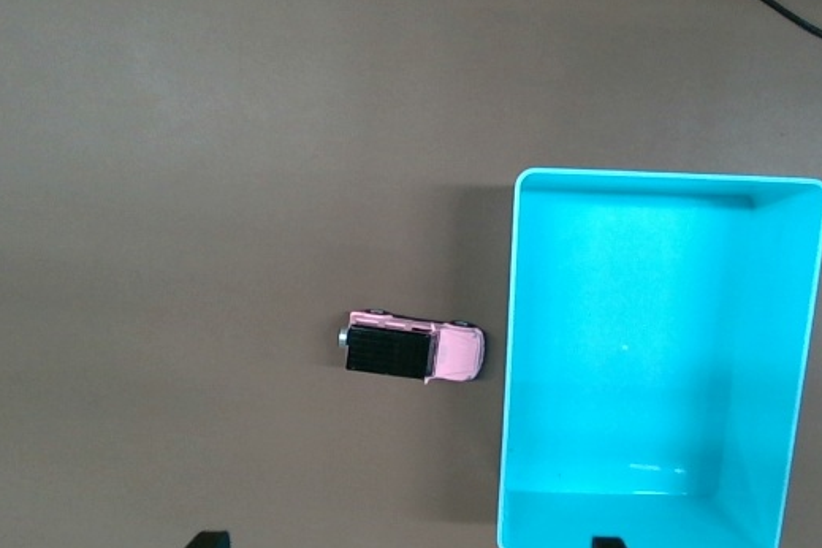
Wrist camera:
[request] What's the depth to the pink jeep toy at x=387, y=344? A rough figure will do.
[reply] 53 centimeters
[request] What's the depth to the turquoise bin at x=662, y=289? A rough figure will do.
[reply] 57 centimeters
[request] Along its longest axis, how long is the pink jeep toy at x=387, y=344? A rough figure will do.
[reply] 13 centimeters
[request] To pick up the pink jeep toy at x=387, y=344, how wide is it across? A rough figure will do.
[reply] 5 centimeters
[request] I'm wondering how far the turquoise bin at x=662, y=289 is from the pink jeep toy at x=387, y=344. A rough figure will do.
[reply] 26 centimeters
